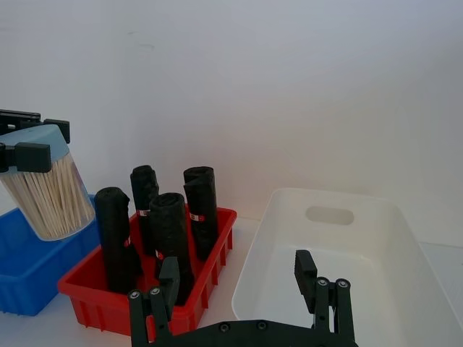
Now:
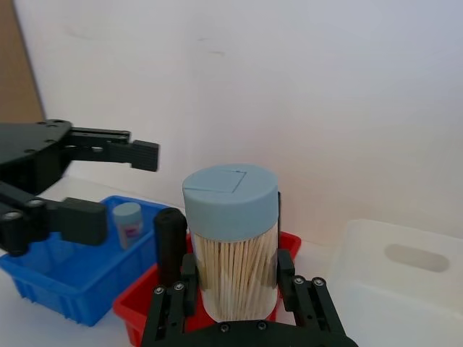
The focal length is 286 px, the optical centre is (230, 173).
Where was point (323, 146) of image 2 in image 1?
[250, 128]
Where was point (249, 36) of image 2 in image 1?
[177, 29]
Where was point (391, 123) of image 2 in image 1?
[303, 105]
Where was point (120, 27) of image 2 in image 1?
[43, 17]
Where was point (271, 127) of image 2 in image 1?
[203, 114]
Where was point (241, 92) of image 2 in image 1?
[174, 82]
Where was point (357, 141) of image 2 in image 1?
[277, 122]
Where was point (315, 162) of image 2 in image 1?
[244, 143]
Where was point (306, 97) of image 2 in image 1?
[232, 84]
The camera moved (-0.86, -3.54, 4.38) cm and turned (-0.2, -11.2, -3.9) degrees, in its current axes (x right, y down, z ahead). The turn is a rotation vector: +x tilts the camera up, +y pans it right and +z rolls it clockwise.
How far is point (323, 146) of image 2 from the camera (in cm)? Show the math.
Same point in image 1: (250, 128)
Lens distortion: small
Without the rotation = (250, 128) rotated by (0.2, 11.2, 3.9) degrees = (311, 129)
Shift in y = 129 - 146 = -17 px
Pixels from centre = 129 - 173 = -44 px
Depth = (focal length * move down - pixels from centre * move ahead) / shift = (286 * (-3.54) - (-44) * 4.38) / (-17) = (-1012.44 - (-192.72)) / (-17) = -819.72 / (-17) = 48.2 cm
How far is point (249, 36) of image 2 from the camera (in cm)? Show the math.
Same point in image 1: (177, 29)
Lens distortion: small
Without the rotation = (177, 29) rotated by (0.2, 11.2, 3.9) degrees = (243, 28)
Shift in y = 28 - 36 = -8 px, too small to triangulate
Estimated depth: about 47.1 cm
